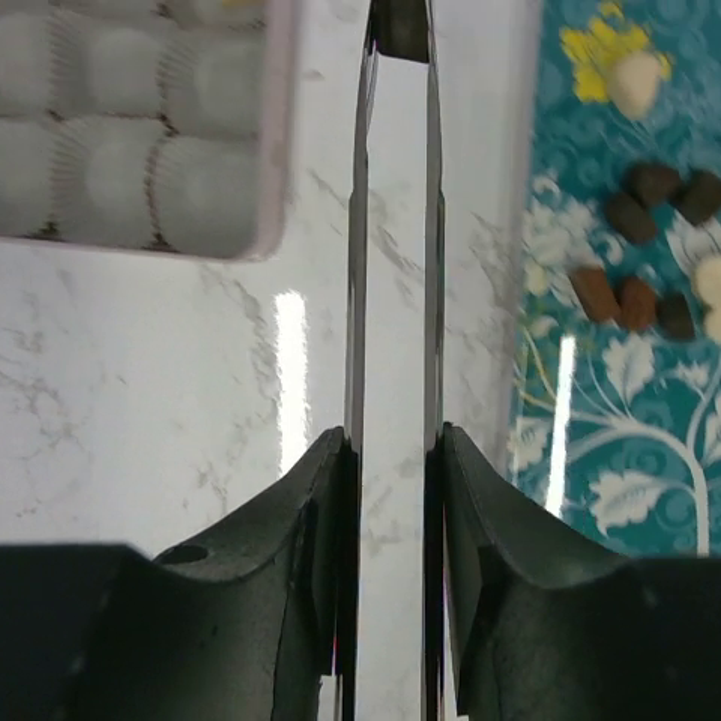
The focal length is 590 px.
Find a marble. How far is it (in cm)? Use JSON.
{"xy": [105, 397], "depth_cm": 38.2}
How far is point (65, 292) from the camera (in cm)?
36.8
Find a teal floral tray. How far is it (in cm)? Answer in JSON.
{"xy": [666, 446], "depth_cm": 39.0}
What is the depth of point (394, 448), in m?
0.392
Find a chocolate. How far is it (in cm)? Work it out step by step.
Location: (628, 218)
Opposite edges: (609, 198), (650, 240)
Size in pixels = sqrt((650 - 609)**2 + (240 - 198)**2) = 59 px
Physical size ~ 3.4 cm
Depth = focal length * physical size / size in pixels = 590 * 3.4 / 59 = 34.0 cm
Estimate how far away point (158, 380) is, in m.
0.380
